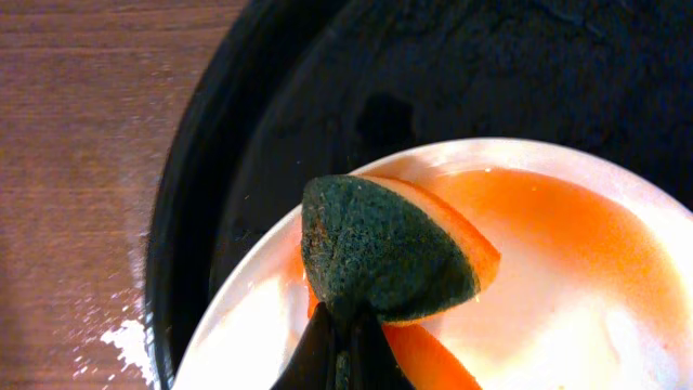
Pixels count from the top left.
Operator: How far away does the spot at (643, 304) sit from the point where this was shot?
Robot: Approximately 12.0 cm.
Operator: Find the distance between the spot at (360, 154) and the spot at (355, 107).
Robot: They're about 1.6 cm apart.
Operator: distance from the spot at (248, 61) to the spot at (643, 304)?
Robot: ~15.6 cm
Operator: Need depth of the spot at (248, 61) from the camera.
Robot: Approximately 11.1 cm.
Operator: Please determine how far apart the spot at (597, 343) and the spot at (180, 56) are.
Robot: Best guess: 18.3 cm.
